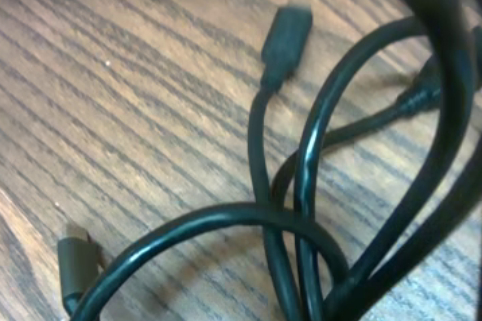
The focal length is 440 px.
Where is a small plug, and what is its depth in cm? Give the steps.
Location: (292, 18)
Edge pixels: (266, 41), (302, 53)
Span in the image = √((302 - 266)² + (53 - 41)²) = 38 px
True span ≈ 1.3 cm
Depth = focal length · true span / span in the image = 440 · 1.3 / 38 = 15.1 cm
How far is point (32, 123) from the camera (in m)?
0.146
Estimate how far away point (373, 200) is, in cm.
13.6
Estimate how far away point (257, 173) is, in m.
0.132
